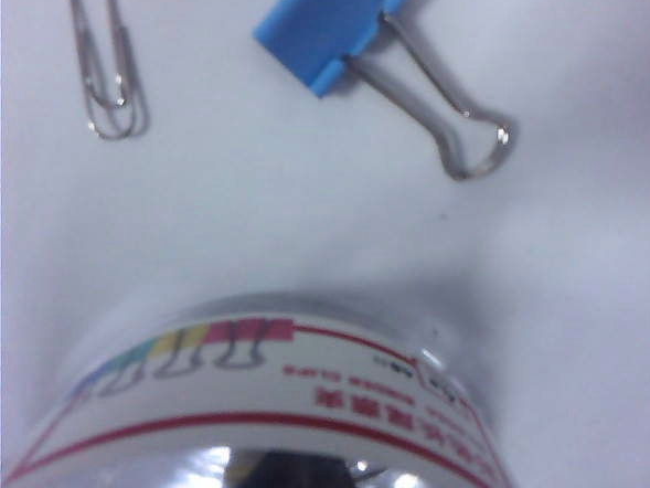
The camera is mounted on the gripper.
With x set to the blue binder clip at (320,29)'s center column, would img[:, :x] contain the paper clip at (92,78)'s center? Yes.
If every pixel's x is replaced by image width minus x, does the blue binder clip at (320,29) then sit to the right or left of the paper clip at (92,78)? Left.
